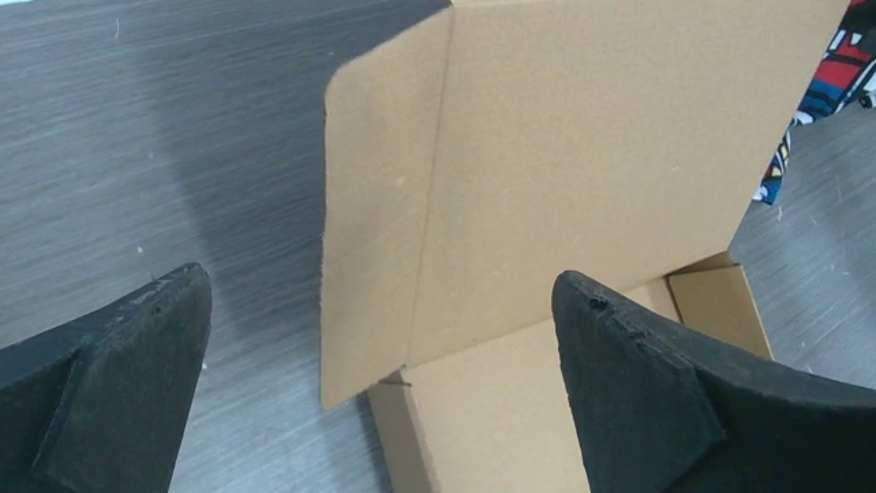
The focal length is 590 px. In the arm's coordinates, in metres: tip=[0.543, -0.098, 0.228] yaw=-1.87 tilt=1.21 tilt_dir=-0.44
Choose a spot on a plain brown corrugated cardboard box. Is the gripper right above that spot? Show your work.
Plain brown corrugated cardboard box: pixel (556, 127)
Going straight down, the gripper lands at: (258, 342)
Offset right in the picture: about 0.098 m
Offset up in the picture: about 0.082 m
Picture right, in the arm's axes = (cos(yaw), sin(yaw)) = (cos(-1.87), sin(-1.87)) = (-0.295, -0.956)
Picture up, in the arm's axes = (-sin(yaw), cos(yaw)) = (0.956, -0.295)
Move = offset right * picture right + offset up * picture up = 0.098 * (-0.295, -0.956) + 0.082 * (0.956, -0.295) = (0.049, -0.118) m
Goal = tip + move = (0.543, -0.098) + (0.049, -0.118) = (0.592, -0.216) m
Length of the move = sqrt(0.049^2 + (-0.118)^2) = 0.128 m
Lined up (within 0.02 m)? 0.128 >= 0.02, so no
